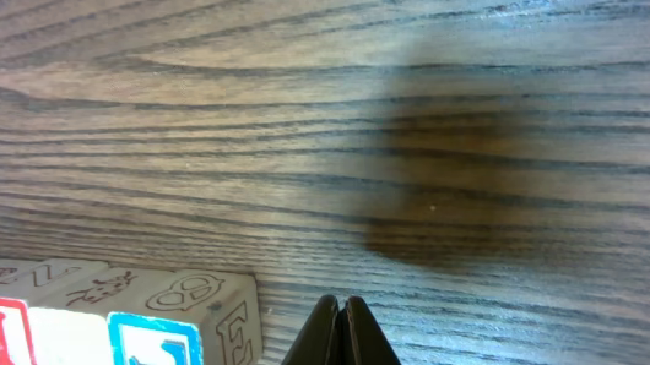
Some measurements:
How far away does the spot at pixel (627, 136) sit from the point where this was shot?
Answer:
The depth is 3.5 in.
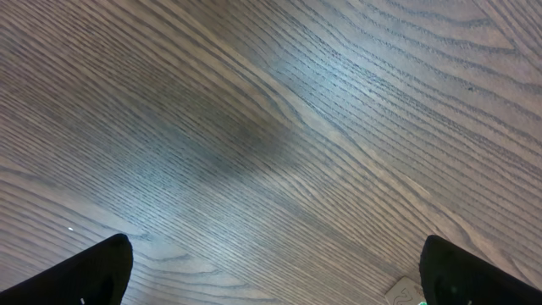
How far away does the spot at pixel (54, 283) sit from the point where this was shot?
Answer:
The depth is 2.4 in.
